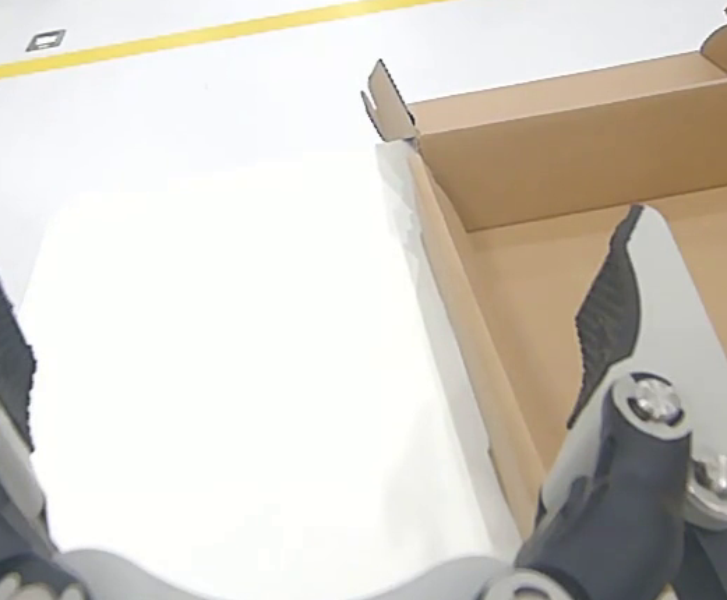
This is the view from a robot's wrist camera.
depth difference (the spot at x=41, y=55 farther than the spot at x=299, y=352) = 64.5 inches
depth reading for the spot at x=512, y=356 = 14.0 inches
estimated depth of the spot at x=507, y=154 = 15.4 inches
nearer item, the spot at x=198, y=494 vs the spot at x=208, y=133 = The spot at x=198, y=494
